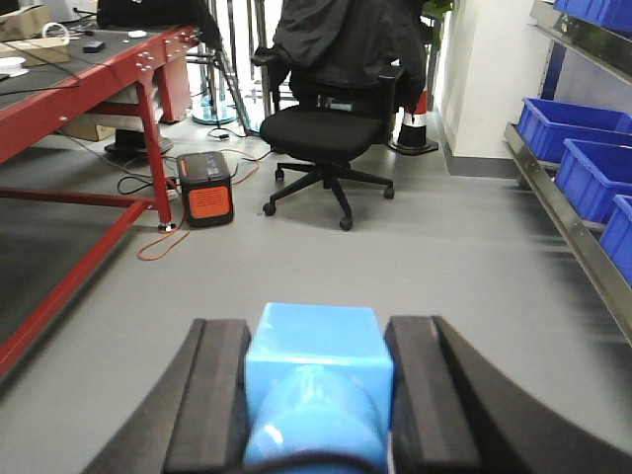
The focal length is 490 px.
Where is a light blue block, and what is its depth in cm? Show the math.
Location: (316, 379)
Endpoints: (246, 384), (392, 391)
Apparent size = sqrt((392 - 246)^2 + (391 - 384)^2) = 146 px
Real size ≈ 2.9 cm
Distance = focal length * real size / apparent size = 490 * 2.9 / 146 = 9.7 cm
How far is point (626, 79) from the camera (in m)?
1.366
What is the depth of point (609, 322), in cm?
171.2
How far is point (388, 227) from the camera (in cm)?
223.0
